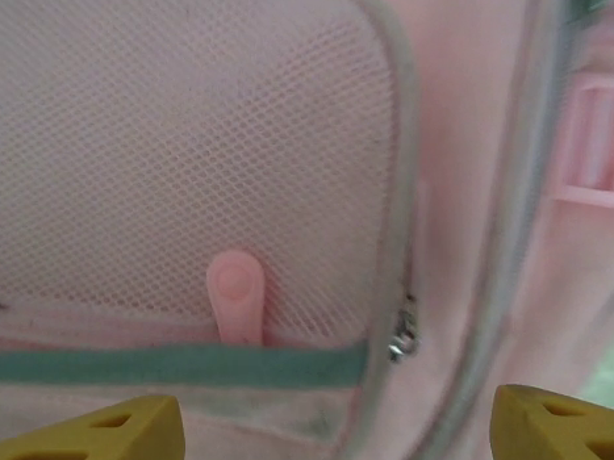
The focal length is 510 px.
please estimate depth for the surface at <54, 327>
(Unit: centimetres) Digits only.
13.6

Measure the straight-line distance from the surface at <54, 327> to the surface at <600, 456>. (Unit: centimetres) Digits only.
12.6

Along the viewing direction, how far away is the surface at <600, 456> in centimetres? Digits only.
7.1

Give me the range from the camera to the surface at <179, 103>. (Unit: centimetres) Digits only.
12.5

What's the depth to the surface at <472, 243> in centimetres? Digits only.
13.2

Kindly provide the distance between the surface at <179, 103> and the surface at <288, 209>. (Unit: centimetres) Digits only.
3.7

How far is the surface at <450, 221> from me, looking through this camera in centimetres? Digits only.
13.2

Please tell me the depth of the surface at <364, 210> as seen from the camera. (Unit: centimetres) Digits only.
12.4

